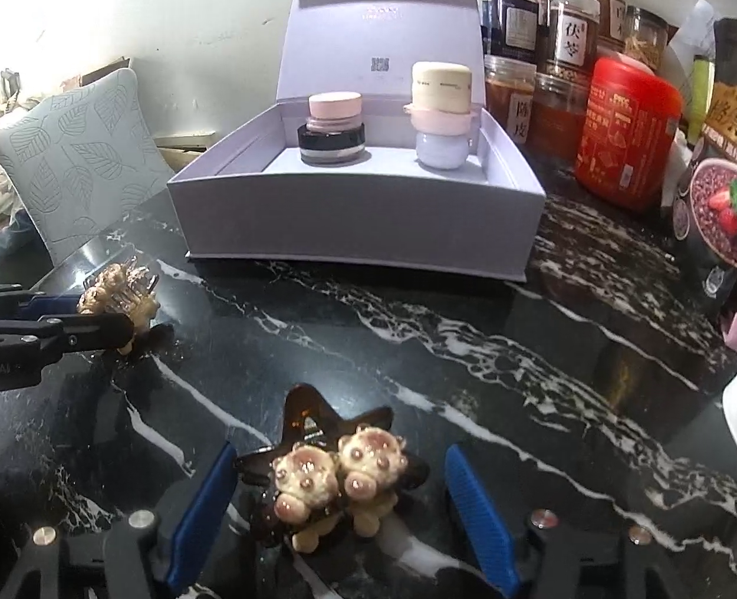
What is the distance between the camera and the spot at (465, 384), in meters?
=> The depth is 0.15 meters.
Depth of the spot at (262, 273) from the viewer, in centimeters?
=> About 21 centimeters.
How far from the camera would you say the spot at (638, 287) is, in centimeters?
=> That's 21 centimeters.
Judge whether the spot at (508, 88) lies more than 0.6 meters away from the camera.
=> Nope
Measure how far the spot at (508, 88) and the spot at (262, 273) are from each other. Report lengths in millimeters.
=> It's about 315 millimeters.
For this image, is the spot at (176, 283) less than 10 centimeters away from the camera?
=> Nope
